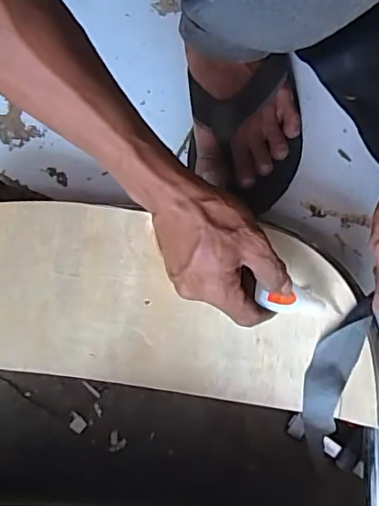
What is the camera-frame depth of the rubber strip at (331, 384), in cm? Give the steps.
Edge pixels: (372, 295), (314, 461)
True size parallel to the image plane ≈ 15.0 cm
Size in the image = √((372 − 314)² + (461 − 295)²) = 176 px
Focal length ≈ 540 px
Distance from the camera = focal length × true size ÷ size in the image = 540 × 15.0 ÷ 176 = 46.0 cm
